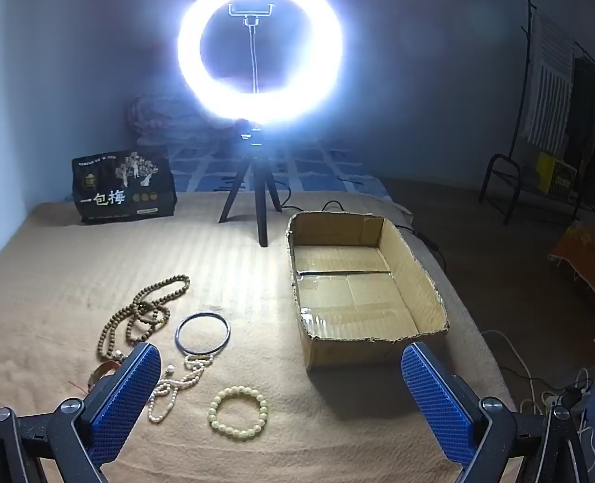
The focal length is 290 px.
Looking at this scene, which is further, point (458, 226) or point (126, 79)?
point (458, 226)

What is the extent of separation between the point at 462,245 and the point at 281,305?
116.3cm

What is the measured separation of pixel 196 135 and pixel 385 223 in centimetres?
99.2

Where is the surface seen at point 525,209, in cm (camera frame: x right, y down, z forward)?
(176.4, -27.9, 170.2)

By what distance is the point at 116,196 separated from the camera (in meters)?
0.53

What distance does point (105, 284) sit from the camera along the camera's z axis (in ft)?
1.27

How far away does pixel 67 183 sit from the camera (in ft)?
2.35

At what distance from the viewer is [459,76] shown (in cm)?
142.7

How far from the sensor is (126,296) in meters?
0.37

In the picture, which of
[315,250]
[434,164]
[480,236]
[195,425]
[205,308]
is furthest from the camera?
[434,164]

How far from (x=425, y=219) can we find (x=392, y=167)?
0.55 metres

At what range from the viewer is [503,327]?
2.573ft

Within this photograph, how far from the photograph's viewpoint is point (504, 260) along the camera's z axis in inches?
44.88

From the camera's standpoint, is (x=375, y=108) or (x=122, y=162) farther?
(x=375, y=108)

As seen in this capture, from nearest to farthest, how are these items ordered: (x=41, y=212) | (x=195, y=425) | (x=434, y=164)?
(x=195, y=425) → (x=41, y=212) → (x=434, y=164)

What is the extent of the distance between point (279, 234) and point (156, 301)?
26.6cm

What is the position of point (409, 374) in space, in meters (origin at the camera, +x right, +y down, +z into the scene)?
(0.044, 0.050, 0.096)

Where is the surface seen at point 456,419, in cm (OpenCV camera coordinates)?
(4.6, 4.9, 6.1)

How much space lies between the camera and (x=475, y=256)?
1.14 meters

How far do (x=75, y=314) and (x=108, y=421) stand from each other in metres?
0.39

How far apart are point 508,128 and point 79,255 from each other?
2.43 metres

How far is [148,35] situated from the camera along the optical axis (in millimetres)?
1039

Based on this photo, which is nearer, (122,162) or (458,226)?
(122,162)
